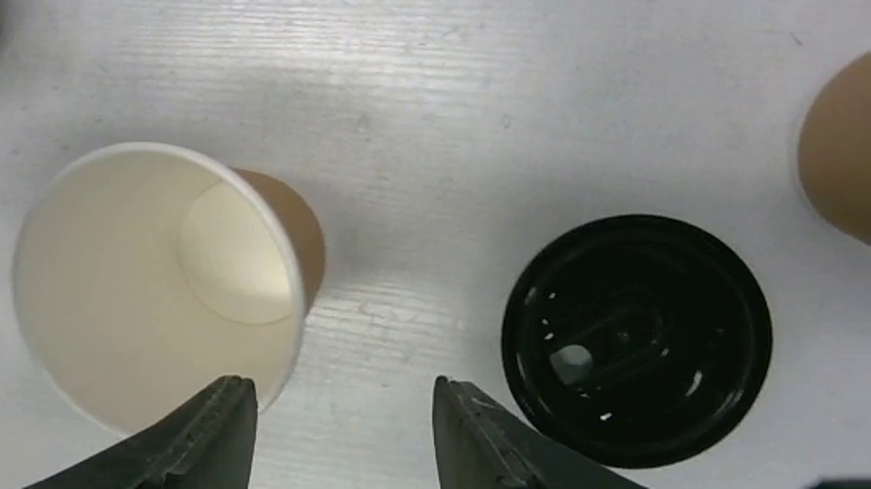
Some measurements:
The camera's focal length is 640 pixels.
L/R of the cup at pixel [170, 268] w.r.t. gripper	left
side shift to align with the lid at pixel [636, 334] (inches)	right: 4.4
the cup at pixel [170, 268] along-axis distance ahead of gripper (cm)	9.3
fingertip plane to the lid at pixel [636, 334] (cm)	5.7
